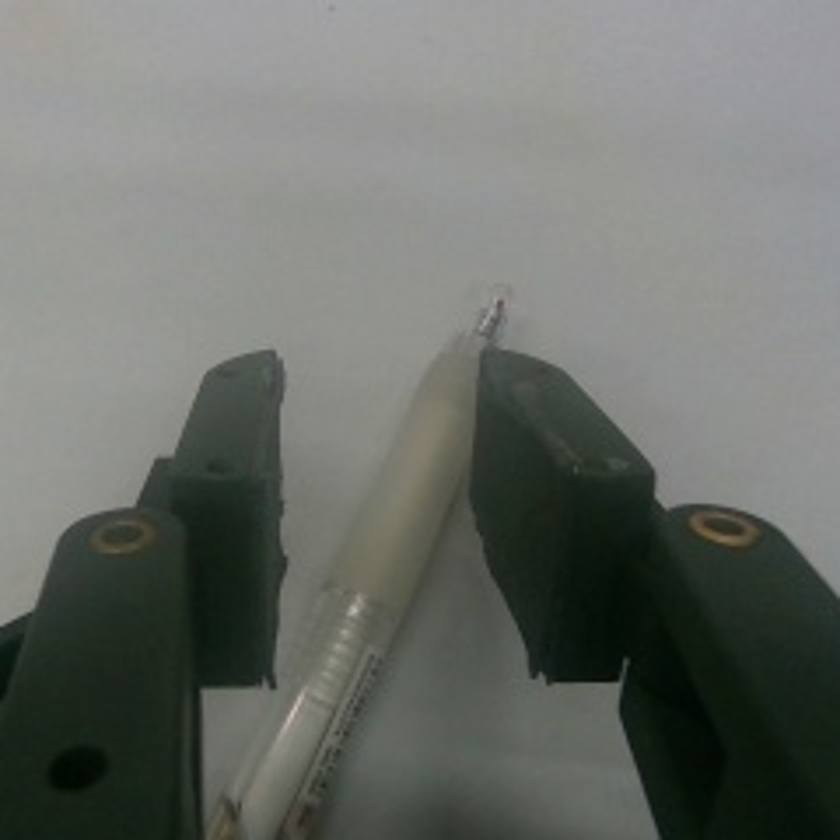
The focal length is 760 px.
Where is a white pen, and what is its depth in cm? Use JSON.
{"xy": [278, 792], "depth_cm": 10.3}
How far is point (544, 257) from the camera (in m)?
0.135
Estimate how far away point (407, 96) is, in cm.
14.8
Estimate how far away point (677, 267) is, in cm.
13.4
